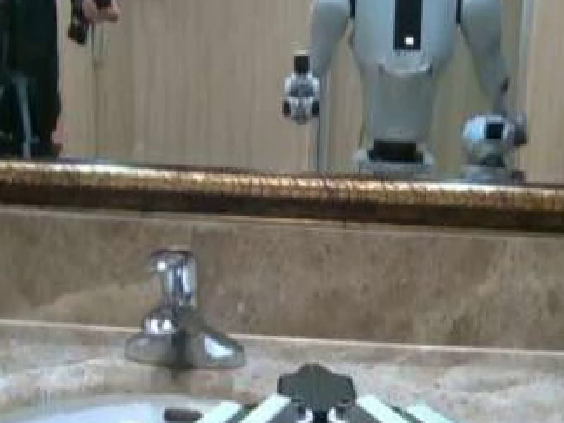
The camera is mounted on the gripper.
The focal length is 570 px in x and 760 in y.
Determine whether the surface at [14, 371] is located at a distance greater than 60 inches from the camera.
nope
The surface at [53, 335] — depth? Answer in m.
0.768 metres
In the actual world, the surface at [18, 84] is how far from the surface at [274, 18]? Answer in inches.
56.1 inches
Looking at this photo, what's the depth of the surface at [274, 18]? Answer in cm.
264.0 centimetres
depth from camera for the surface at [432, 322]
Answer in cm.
77.4 centimetres
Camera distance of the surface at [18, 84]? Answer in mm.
1446 millimetres
